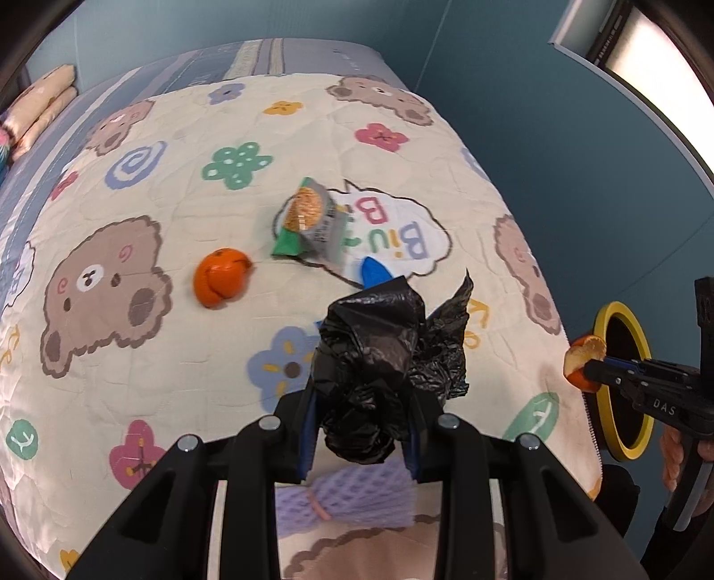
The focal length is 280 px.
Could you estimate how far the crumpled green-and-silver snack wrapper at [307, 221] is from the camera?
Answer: 24.1 centimetres
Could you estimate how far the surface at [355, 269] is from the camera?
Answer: 27.7 centimetres
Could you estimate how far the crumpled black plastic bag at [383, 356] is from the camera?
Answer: 9.6 centimetres
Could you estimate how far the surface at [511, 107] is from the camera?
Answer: 66.2 centimetres
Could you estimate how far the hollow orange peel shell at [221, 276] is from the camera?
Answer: 22.4 centimetres
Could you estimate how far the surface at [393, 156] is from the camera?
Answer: 36.2 centimetres
